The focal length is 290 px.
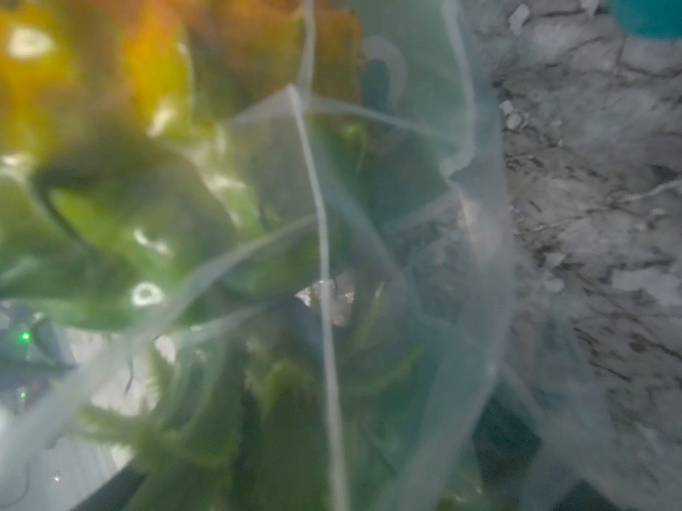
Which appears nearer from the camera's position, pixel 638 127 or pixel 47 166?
pixel 47 166

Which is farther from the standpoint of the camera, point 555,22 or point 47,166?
point 555,22

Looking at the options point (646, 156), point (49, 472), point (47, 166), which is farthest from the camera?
point (49, 472)

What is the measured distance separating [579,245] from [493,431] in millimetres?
57

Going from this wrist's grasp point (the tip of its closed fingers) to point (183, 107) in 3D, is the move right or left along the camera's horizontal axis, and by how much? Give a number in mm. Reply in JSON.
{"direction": "left", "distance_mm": 34}

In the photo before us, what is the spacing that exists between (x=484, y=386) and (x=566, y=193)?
0.06 metres

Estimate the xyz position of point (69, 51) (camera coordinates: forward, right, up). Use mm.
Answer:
(54, -51, 36)

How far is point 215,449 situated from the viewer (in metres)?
0.07

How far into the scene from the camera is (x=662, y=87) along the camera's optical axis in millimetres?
74

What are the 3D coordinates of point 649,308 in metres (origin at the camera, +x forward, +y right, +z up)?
(0.075, 0.083, -0.013)

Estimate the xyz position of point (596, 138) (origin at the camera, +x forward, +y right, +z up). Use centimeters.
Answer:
(8.1, 7.5, 3.2)

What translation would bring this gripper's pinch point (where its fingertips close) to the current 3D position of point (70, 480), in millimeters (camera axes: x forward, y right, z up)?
(183, -256, -149)

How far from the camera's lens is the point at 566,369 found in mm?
84

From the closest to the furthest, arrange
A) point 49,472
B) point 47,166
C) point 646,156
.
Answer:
1. point 47,166
2. point 646,156
3. point 49,472

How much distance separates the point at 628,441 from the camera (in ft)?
0.25

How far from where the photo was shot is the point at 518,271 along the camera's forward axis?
91mm

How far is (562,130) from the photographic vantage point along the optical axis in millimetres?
86

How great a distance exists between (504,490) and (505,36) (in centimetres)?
13.2

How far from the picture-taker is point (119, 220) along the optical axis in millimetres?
60

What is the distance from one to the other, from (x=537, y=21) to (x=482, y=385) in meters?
0.11

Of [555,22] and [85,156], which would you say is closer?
[85,156]

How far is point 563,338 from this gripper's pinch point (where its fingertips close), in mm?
70

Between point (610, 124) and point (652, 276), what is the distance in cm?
4.1

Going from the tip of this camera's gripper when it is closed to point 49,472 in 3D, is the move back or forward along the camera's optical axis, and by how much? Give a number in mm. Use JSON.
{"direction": "forward", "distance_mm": 214}

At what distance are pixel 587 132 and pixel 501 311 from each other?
2.21 inches

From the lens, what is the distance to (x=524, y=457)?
74mm

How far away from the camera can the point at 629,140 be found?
7.8 centimetres
